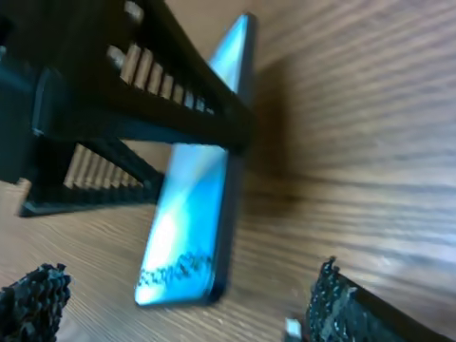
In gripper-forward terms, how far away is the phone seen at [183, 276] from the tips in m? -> 0.020 meters more.
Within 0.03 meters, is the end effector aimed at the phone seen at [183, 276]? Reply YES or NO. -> YES
